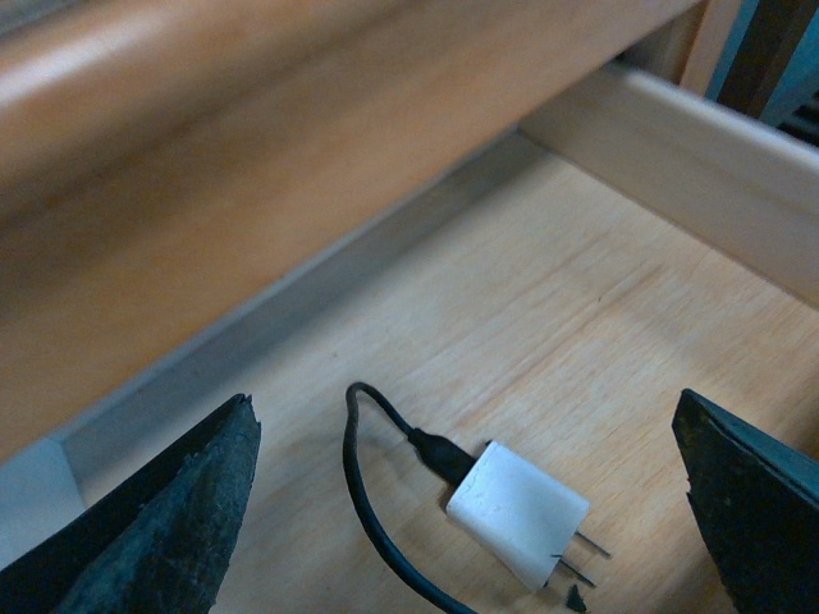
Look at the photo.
For the jaws to reach the charger at pixel (518, 512), they need to travel 0.04 metres to the right, 0.12 metres down and 0.07 metres forward.
The open drawer at pixel (602, 294) lies roughly 0.25 metres from the fingertips.
